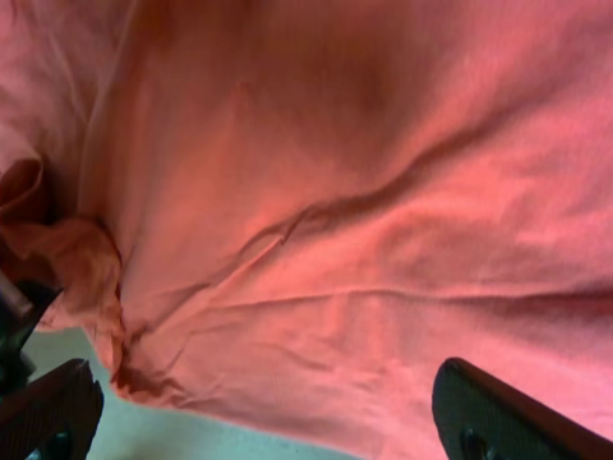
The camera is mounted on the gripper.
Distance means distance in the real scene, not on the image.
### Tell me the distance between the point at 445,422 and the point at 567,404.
About 12 centimetres.

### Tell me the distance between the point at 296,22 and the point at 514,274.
About 14 centimetres.

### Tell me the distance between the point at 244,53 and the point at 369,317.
About 15 centimetres.

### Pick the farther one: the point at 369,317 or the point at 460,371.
The point at 369,317.

